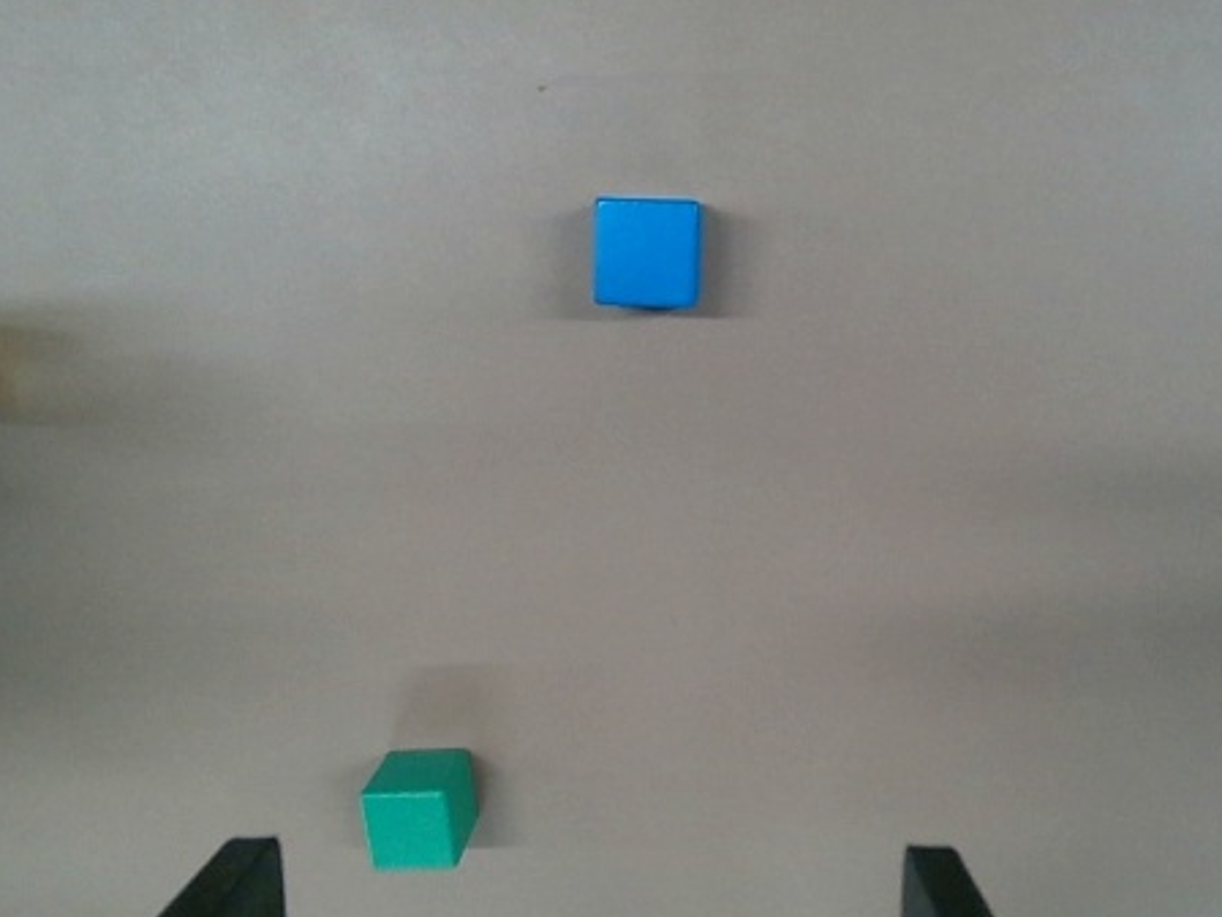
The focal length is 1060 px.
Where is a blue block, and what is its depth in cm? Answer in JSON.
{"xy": [646, 238], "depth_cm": 49.6}
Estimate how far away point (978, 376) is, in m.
0.550
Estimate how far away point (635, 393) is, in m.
0.563
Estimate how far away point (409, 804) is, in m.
0.576
